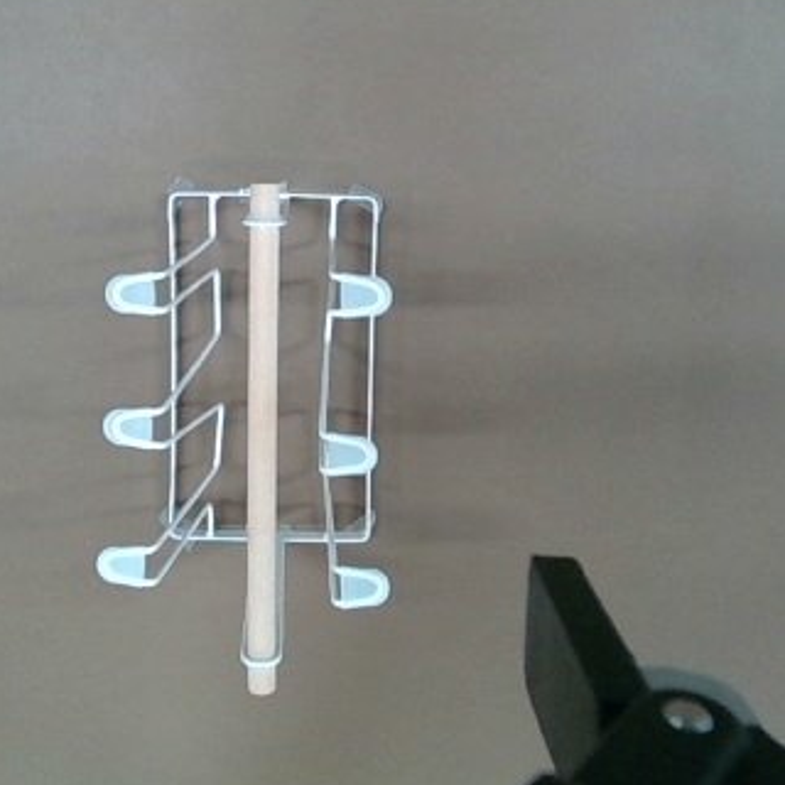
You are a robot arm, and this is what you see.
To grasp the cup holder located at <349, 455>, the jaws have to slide right.
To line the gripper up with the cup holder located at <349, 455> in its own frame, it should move 0.031m right and 0.063m down.
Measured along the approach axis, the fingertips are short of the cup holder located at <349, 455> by 0.297m.
